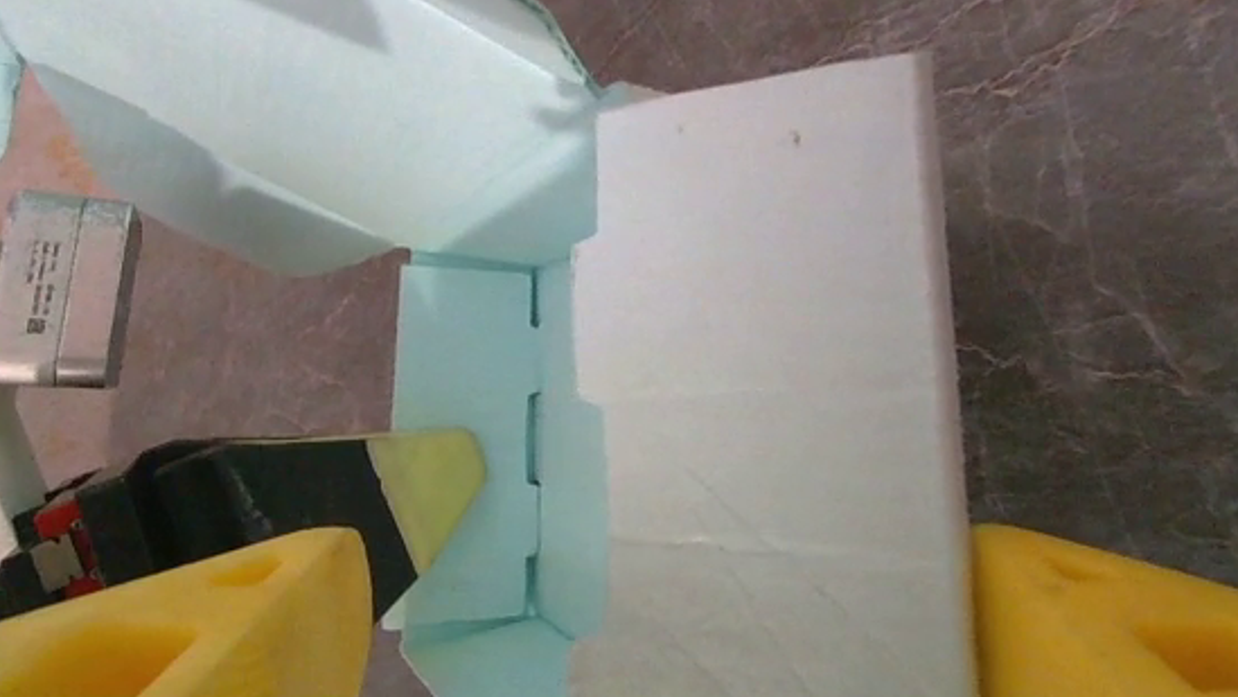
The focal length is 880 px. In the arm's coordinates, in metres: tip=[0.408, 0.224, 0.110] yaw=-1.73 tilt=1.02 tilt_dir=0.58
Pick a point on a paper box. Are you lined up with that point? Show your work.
Paper box: pixel (675, 301)
Where the gripper would land, going straight down: (659, 567)
Error right in the picture: about 0.007 m
Error up in the picture: about 0.027 m
Picture right, in the arm's axes = (cos(yaw), sin(yaw)) = (cos(-1.73), sin(-1.73)) = (-0.159, -0.987)
Picture up, in the arm's axes = (-sin(yaw), cos(yaw)) = (0.987, -0.159)
Move = error right * picture right + error up * picture up = 0.007 * (-0.159, -0.987) + 0.027 * (0.987, -0.159) = (0.026, -0.011) m
Goal = tip + move = (0.408, 0.224) + (0.026, -0.011) = (0.434, 0.213) m
Distance to move = sqrt(0.026^2 + (-0.011)^2) = 0.028 m
Lined up (within 0.02 m)? 0.028 >= 0.02, so no
